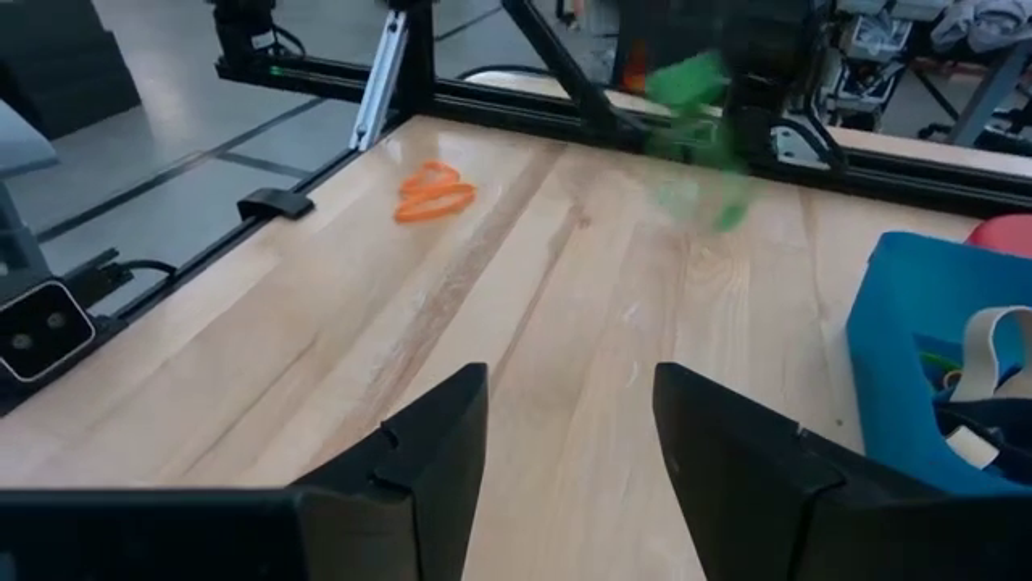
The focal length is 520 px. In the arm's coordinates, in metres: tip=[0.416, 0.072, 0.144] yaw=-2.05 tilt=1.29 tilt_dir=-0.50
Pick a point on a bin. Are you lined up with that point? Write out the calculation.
Bin: at (903, 349)
Where the gripper would land if lowered vertically: below the image
Offset right in the image ≈ 0.179 m
Offset up in the image ≈ 0.108 m
Image right, in the arm's axes = (cos(yaw), sin(yaw)) = (cos(-2.05), sin(-2.05)) = (-0.461, -0.887)
Image up, in the arm's axes = (-sin(yaw), cos(yaw)) = (0.887, -0.461)
Move = offset right × image right + offset up × image up = 0.179 × (-0.461, -0.887) + 0.108 × (0.887, -0.461) = (0.013, -0.209) m
New position = tip + move = (0.416, 0.072) + (0.013, -0.209) = (0.429, -0.137) m
Length of the move = √(0.013² + (-0.209)²) = 0.209 m
Lined up (within 0.02 m)? 0.209 ≥ 0.02, so no
